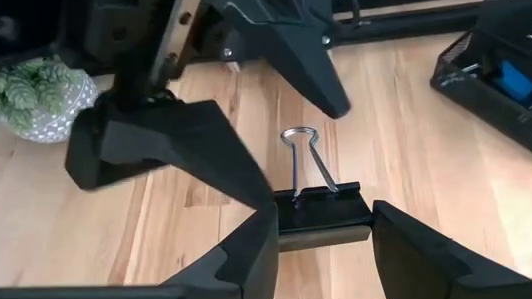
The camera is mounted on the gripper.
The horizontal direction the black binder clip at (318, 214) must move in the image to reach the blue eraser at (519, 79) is right.
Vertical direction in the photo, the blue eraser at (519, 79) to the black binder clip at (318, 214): down.
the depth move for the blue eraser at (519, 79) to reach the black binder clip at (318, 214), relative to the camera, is closer
